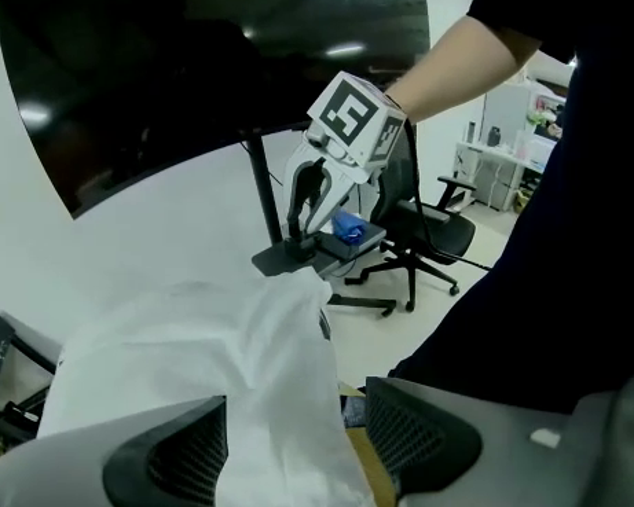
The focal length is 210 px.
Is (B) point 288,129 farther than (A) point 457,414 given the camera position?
Yes

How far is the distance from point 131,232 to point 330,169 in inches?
33.08

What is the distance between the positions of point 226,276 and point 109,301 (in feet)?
1.937

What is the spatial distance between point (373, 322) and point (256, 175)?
0.975m

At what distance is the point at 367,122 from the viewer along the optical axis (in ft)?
0.624

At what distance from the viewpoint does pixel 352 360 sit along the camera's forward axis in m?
0.969

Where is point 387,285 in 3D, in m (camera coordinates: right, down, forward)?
(0.483, 0.209, 1.394)

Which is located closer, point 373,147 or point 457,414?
point 457,414

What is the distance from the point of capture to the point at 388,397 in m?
0.091

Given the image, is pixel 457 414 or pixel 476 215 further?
pixel 476 215

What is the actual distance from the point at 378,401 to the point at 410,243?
1103 millimetres

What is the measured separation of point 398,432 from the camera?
0.079 metres

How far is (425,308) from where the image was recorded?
1.222 metres

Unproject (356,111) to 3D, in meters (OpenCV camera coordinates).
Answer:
(0.041, -0.141, 0.191)

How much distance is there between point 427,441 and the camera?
0.199 ft

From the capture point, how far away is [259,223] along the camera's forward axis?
3.277 feet

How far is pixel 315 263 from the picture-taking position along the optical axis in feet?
2.185

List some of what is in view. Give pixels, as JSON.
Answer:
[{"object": "cloth", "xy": [277, 418]}]
